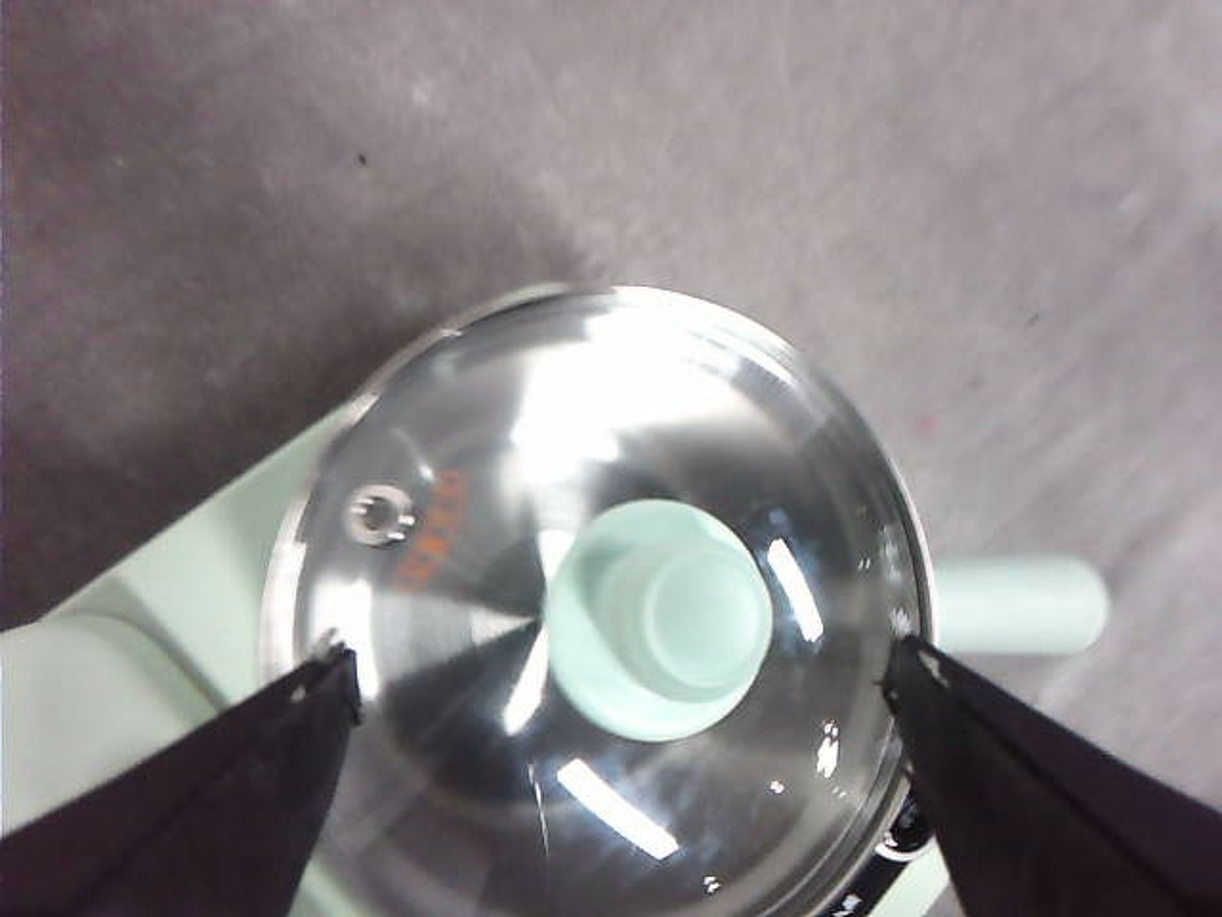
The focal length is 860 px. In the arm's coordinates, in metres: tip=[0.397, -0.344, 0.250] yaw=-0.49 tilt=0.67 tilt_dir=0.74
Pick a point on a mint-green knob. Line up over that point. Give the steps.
Mint-green knob: pixel (659, 618)
Going straight down, the gripper lands at: (564, 677)
Gap right in the picture ≈ 0.013 m
Gap up in the picture ≈ 0.009 m
Picture right, in the arm's axes = (cos(yaw), sin(yaw)) = (cos(-0.49), sin(-0.49)) = (0.882, -0.471)
Picture up, in the arm's axes = (-sin(yaw), cos(yaw)) = (0.471, 0.882)
Move = gap right × picture right + gap up × picture up = 0.013 × (0.882, -0.471) + 0.009 × (0.471, 0.882) = (0.016, 0.002) m
New position = tip + move = (0.397, -0.344) + (0.016, 0.002) = (0.413, -0.342) m
Length of the move = √(0.016² + 0.002²) = 0.016 m
Lined up before the move (within 0.02 m)? 0.016 < 0.02, so yes
